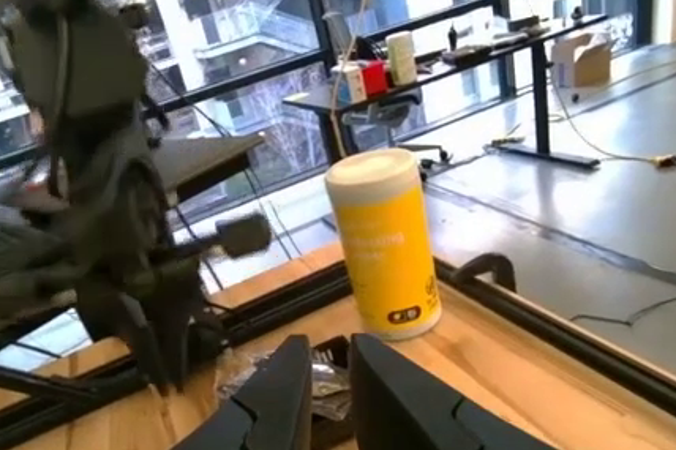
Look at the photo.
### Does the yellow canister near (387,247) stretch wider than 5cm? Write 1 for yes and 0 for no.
1

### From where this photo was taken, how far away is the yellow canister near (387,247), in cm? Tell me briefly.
The camera is separated from the yellow canister near (387,247) by 57.5cm.

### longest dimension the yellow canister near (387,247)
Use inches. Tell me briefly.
The longest side of the yellow canister near (387,247) is approximately 9.0in.

